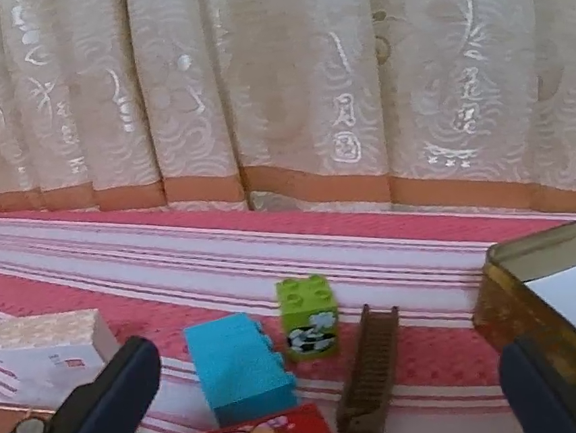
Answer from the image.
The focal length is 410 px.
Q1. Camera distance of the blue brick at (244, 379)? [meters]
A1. Around 0.181 m.

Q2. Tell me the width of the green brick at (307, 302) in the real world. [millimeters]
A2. Looks like 31 mm.

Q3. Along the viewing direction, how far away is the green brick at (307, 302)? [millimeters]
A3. 225 mm.

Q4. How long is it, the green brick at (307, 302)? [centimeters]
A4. I'd say 4.7 cm.

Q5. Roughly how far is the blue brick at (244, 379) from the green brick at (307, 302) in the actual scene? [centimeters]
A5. They're about 5.9 cm apart.

